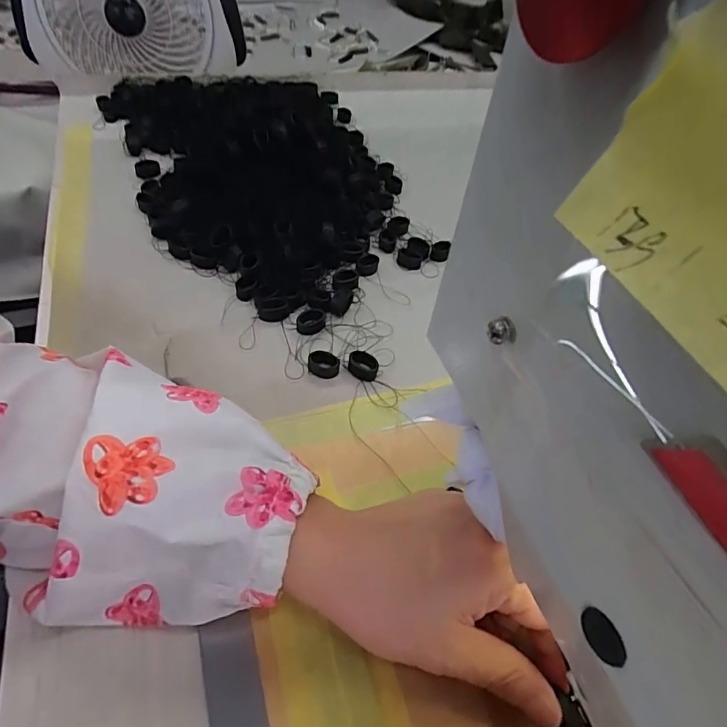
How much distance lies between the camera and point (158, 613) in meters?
0.195

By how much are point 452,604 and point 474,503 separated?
3.8 cm

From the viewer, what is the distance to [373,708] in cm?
19.4

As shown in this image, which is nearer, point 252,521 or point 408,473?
point 252,521

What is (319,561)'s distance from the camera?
0.185m

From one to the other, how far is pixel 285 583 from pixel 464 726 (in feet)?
0.313

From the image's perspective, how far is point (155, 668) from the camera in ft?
0.666

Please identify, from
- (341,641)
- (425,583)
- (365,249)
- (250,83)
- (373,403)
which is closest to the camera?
(425,583)

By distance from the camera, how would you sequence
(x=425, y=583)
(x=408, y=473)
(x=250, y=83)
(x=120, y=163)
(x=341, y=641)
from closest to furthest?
1. (x=425, y=583)
2. (x=341, y=641)
3. (x=408, y=473)
4. (x=120, y=163)
5. (x=250, y=83)

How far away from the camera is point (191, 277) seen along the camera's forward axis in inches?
14.10

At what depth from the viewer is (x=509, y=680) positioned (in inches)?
7.30

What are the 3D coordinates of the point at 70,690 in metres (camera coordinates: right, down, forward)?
(-0.119, 0.133, 0.195)

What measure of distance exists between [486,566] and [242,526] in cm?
9.2

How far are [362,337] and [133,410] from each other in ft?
0.550

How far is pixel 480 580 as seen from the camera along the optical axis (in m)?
0.178

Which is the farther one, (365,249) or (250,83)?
(250,83)

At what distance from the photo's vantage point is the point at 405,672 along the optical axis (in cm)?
20.3

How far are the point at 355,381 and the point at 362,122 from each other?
14.32 inches

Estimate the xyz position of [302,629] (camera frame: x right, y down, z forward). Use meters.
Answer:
(-0.027, 0.116, 0.210)

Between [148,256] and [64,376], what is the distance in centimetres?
18.2

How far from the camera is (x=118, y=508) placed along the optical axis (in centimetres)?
17.1

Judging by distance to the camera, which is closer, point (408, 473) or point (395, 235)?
point (408, 473)

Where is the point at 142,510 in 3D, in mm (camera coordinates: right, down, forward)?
(-79, 52, 171)
